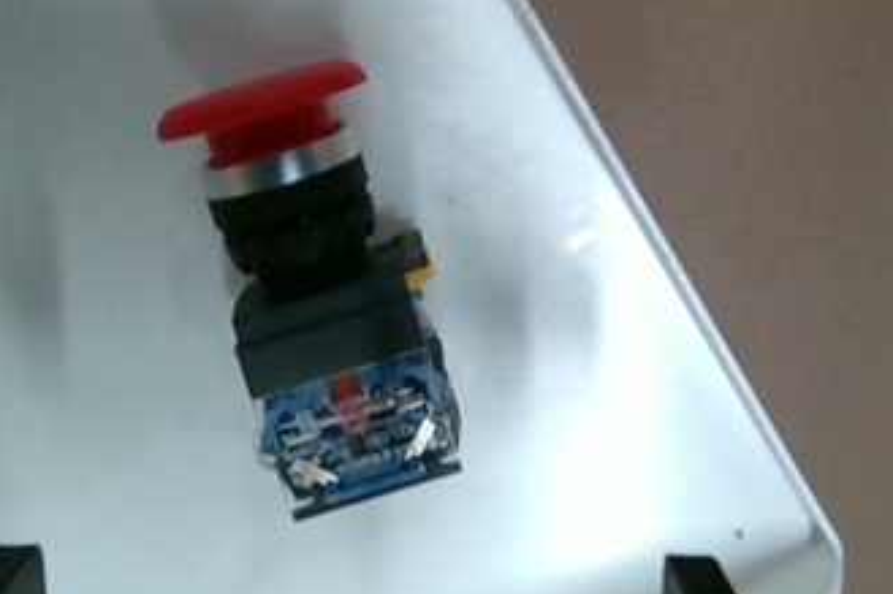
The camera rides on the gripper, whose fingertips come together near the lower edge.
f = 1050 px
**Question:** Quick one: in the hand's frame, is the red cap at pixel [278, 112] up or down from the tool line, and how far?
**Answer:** 72 mm up.

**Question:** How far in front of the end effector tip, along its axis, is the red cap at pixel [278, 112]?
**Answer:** Approx. 24 mm.

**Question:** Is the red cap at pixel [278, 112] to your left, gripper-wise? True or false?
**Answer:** True.

